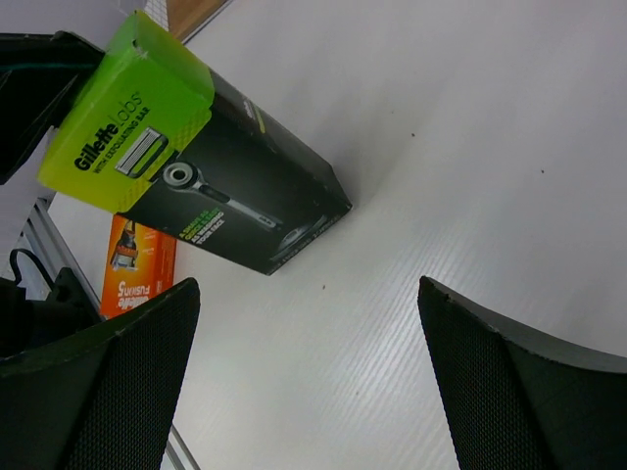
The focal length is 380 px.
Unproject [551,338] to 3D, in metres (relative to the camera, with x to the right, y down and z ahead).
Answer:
(0.056, 0.024, 0.089)

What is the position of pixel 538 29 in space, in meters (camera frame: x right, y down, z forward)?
(0.154, -0.141, 0.258)

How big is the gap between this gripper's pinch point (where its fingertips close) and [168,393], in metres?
0.06

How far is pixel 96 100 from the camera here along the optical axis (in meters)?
0.18

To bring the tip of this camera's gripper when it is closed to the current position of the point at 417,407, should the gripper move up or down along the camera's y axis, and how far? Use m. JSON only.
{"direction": "down", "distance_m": 0.093}

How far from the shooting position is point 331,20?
36.8cm

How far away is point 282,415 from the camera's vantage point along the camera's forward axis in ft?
1.01

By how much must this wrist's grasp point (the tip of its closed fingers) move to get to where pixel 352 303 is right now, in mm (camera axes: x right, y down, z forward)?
(33, 31, 145)

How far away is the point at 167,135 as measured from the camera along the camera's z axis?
0.21 m

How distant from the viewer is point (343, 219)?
314mm

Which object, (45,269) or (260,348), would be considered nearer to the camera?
(260,348)

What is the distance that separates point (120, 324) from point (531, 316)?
0.22 meters

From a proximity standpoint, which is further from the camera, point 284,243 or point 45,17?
point 45,17

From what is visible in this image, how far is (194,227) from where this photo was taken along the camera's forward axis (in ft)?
0.86

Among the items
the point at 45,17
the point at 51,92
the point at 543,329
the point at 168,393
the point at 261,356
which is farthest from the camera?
the point at 45,17

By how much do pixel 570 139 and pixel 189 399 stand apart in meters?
0.38

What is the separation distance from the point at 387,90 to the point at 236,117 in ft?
0.50

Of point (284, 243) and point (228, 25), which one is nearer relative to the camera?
point (284, 243)

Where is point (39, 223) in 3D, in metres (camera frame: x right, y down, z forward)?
(-0.472, -0.022, 0.657)

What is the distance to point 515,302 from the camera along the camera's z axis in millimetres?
232

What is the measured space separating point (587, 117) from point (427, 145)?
0.10m

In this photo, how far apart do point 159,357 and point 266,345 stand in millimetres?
229

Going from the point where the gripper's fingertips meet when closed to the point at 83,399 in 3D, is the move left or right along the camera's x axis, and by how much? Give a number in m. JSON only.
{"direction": "left", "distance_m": 0.043}

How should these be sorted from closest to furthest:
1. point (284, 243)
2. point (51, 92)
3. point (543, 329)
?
point (51, 92) → point (543, 329) → point (284, 243)

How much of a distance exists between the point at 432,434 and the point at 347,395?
6.4 centimetres

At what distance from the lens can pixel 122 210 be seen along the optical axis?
231 millimetres

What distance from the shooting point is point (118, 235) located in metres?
0.46
